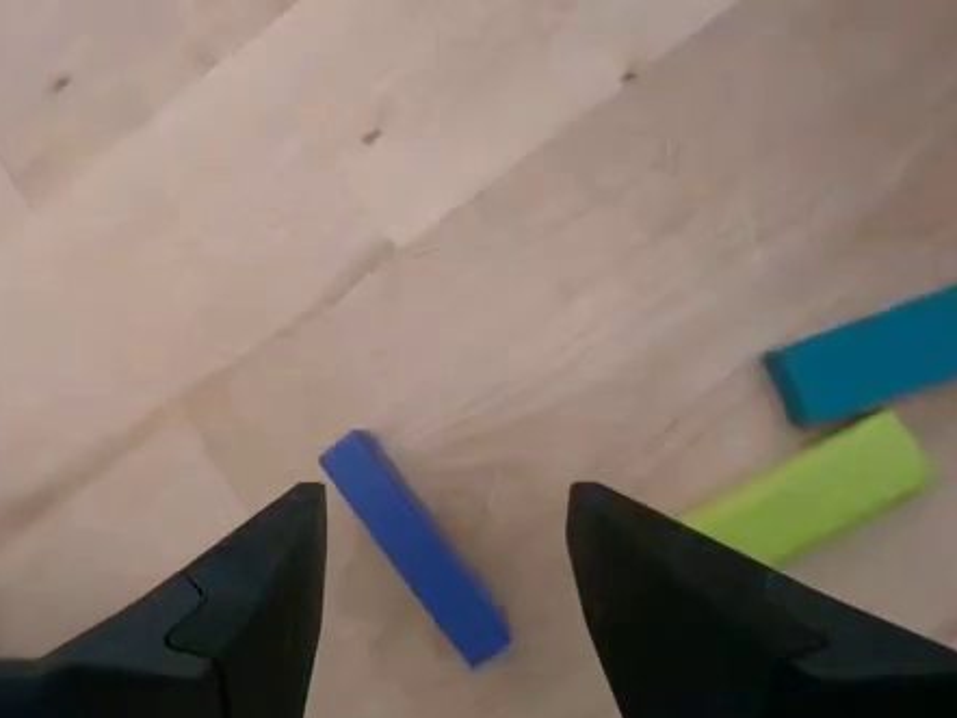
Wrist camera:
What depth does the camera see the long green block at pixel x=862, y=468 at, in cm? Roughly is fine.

20cm.

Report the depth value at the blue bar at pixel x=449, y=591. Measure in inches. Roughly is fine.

8in.

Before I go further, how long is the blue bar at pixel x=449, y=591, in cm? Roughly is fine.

8cm.

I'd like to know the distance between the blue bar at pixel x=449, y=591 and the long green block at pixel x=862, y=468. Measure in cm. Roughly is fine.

12cm.

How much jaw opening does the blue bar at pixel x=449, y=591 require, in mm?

16mm.

